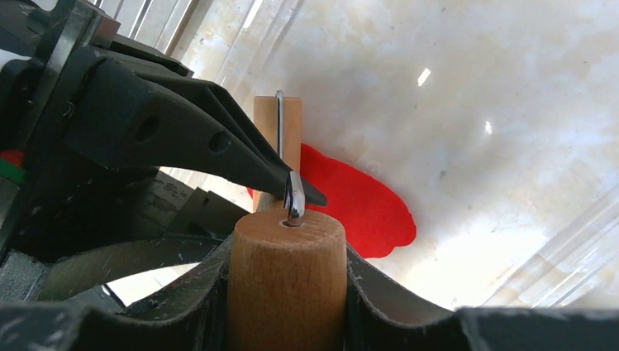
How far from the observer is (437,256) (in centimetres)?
23.2

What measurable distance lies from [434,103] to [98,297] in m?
0.372

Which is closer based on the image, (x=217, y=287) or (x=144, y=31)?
(x=217, y=287)

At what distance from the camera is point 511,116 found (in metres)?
0.203

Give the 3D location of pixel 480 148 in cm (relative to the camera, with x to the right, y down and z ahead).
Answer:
(10.0, -1.6, 21.1)

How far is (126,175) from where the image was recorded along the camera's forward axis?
5.36 inches

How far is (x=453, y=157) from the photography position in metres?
0.218

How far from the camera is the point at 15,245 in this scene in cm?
8.6

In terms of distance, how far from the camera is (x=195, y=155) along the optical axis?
0.363ft

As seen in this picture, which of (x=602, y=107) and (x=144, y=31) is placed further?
(x=144, y=31)

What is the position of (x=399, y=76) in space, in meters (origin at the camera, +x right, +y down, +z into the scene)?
(0.054, -0.060, 0.220)

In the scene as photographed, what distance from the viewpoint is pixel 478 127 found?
210mm

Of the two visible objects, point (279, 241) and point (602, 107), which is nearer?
point (279, 241)

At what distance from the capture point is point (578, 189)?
0.649ft

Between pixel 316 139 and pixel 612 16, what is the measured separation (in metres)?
0.166

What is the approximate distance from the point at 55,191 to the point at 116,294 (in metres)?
0.319

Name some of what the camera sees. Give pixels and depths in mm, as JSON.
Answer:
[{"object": "flat red dough", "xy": [360, 205], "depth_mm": 241}]
